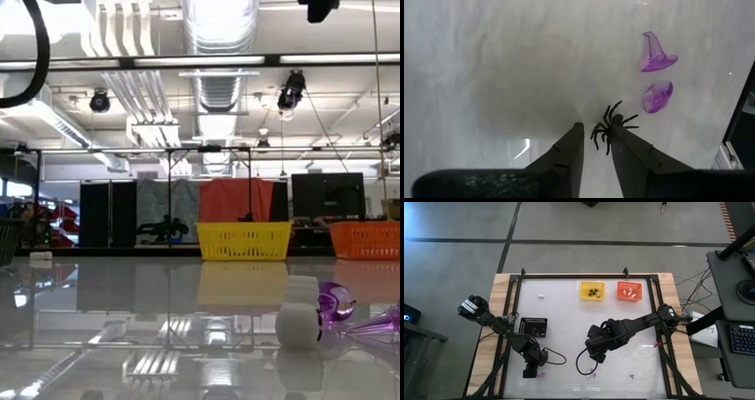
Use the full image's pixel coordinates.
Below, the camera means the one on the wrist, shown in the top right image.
(1) How far away is the black spider at 612,126 from the hand's fingertips?
Solution: 0.012 meters.
